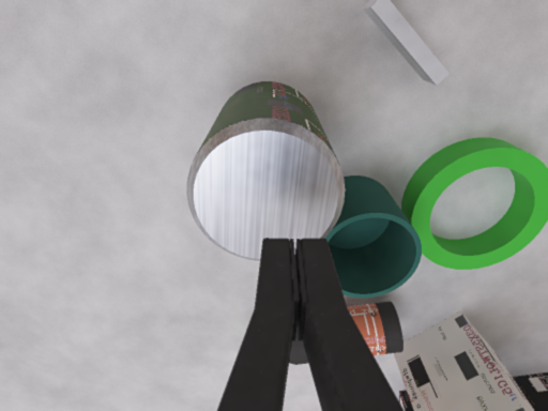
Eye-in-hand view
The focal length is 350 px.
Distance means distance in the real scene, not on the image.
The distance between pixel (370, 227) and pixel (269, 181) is 16.0 centimetres.
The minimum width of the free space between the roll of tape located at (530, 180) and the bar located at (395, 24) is 5.5 centimetres.
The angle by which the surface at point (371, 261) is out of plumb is 0 degrees.
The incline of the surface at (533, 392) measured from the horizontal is 90 degrees.
